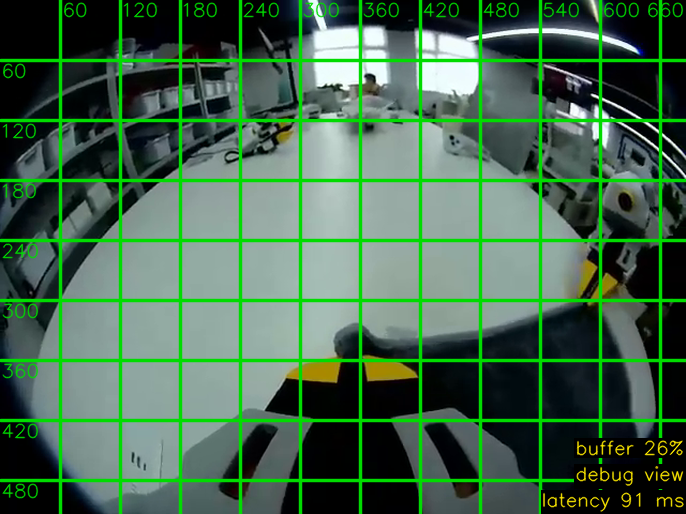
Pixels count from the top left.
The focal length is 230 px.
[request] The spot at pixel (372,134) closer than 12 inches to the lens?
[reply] no
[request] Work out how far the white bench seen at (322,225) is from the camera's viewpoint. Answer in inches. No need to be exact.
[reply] Around 12 inches.
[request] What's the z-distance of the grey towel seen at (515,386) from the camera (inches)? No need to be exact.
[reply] Its depth is about 4 inches.
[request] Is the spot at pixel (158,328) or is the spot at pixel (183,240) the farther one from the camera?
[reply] The spot at pixel (183,240), I'd say.
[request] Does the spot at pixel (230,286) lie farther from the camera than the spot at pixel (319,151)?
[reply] no
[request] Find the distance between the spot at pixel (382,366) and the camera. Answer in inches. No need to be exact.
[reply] I'd estimate 4 inches.
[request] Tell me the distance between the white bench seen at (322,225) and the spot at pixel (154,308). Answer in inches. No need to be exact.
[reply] About 10 inches apart.
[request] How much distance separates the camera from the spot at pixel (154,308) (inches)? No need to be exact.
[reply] Roughly 8 inches from the viewpoint.
